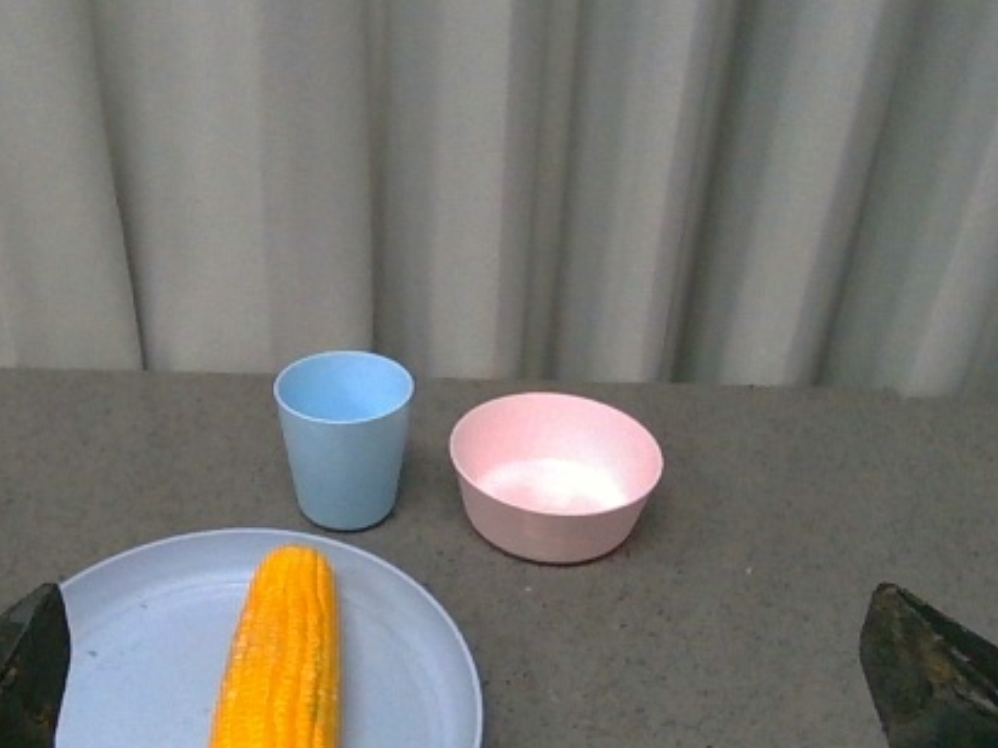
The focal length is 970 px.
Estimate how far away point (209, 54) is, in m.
0.596
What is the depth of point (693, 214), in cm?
66.9
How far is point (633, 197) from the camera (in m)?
0.653
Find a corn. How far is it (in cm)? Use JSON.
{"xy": [274, 698], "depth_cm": 38.5}
